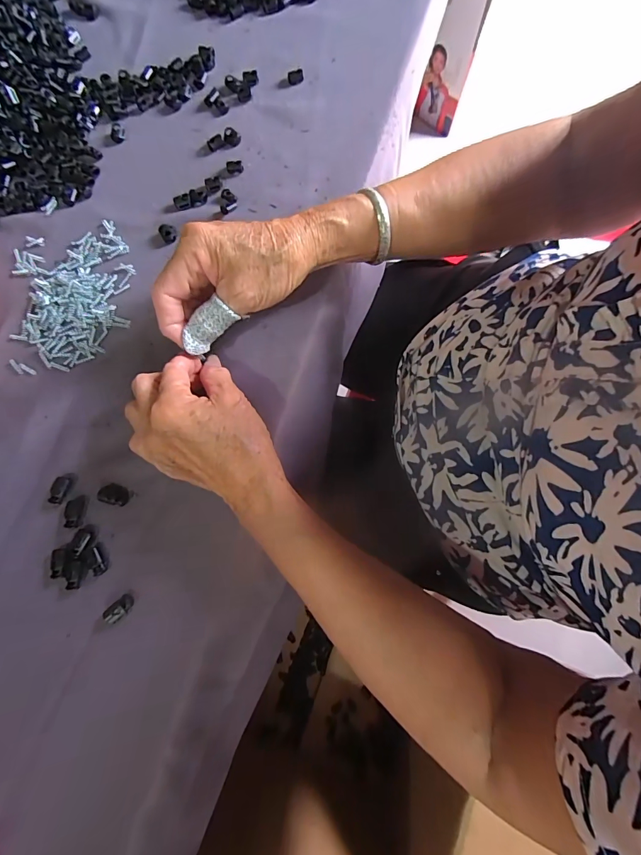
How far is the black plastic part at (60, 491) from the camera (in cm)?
29.5
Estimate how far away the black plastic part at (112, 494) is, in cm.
29.5
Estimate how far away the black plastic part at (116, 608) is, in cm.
27.9
